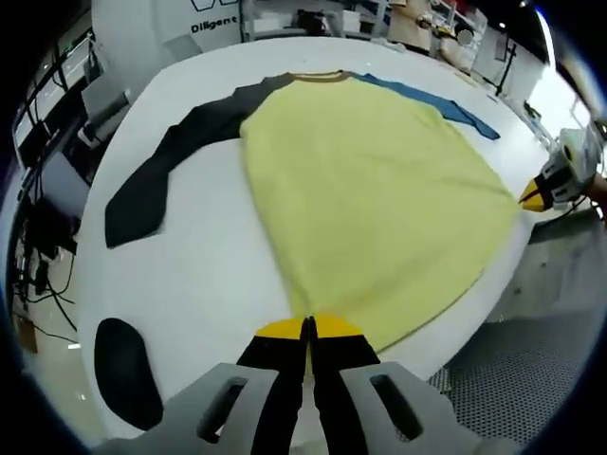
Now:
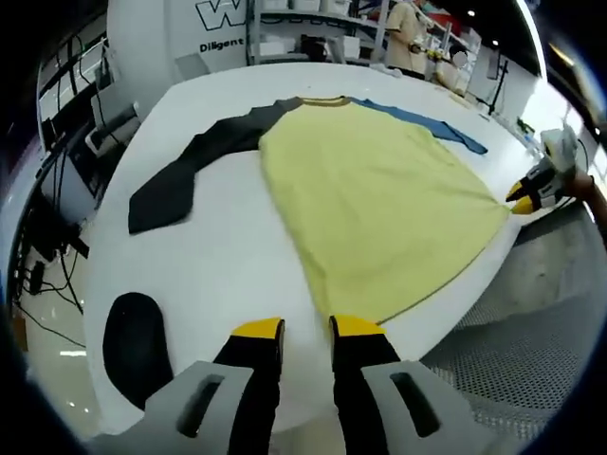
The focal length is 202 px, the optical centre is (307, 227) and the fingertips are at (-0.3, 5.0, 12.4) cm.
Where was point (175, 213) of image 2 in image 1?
[148, 225]
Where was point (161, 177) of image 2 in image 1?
[134, 181]
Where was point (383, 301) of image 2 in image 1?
[381, 326]
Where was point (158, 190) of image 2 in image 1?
[132, 196]
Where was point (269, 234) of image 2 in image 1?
[248, 246]
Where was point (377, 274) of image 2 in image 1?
[375, 294]
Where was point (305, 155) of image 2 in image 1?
[293, 143]
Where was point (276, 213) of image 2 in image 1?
[258, 218]
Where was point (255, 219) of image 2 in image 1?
[232, 227]
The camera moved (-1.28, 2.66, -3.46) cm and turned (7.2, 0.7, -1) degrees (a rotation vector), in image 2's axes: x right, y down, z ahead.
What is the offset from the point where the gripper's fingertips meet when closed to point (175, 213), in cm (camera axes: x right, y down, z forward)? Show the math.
In image 1: (148, 225)
Lens distortion: large, but it mostly cancels out here
Corrected for the turn = (148, 225) rotated by (-7.2, -0.7, 1) degrees = (143, 248)
Shift in y = 248 - 213 = 35 px
Pixels from centre = 248 - 227 = 21 px
Depth = (focal length × move down - pixels from centre × move ahead) / shift = (202 × 2.66 - 21 × (-3.46)) / 35 = (537.32 - (-72.66)) / 35 = 609.98 / 35 = 17.4 cm
Right of the camera ≈ -13.5 cm
Down from the camera ≈ -1.4 cm
From the fingertips = (right, down, depth) - fingertips = (-13.5, -1.4, 17.4) - (-0.3, 5.0, 12.4) = (-13.2, -6.4, 5.0) cm
Between the fingers? no
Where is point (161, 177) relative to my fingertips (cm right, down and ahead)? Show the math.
In image 1: (134, 181)
Lens distortion: too large to triangulate
Estimated depth ≈ 21.1 cm
Right of the camera ≈ -19.5 cm
Down from the camera ≈ -6.6 cm
From the fingertips = (right, down, depth) - fingertips = (-19.5, -6.6, 21.1) - (-0.3, 5.0, 12.4) = (-19.2, -11.6, 8.7) cm
Between the fingers? no
